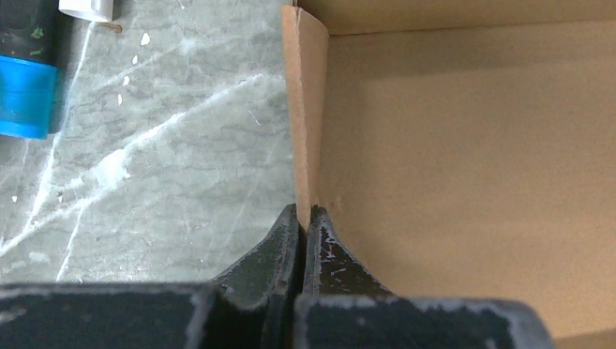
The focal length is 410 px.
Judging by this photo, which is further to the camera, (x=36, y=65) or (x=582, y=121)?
(x=582, y=121)

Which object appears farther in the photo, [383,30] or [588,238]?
[588,238]

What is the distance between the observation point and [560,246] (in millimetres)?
204

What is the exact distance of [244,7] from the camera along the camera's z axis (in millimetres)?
187

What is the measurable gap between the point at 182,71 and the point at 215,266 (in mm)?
95

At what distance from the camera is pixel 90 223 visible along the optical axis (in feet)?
0.64

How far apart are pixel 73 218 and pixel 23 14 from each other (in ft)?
0.30

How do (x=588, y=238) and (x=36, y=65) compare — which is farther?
(x=588, y=238)

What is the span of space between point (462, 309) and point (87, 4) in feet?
0.62

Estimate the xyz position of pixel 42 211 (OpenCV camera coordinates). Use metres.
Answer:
(-0.124, 0.017, 0.194)

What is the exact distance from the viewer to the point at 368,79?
0.614 ft

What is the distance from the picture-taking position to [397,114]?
0.19 m

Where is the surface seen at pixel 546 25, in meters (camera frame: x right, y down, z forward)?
(0.116, -0.072, 0.189)

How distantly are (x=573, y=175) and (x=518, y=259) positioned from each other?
0.168 ft

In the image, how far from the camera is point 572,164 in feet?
0.65

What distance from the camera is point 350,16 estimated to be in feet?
0.52

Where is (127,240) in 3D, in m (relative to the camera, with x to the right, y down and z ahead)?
(-0.086, 0.032, 0.198)

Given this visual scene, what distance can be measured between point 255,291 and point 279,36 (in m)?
0.14

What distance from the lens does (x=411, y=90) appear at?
0.620 ft

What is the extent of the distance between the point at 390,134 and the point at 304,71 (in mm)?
79

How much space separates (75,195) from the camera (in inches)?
7.63
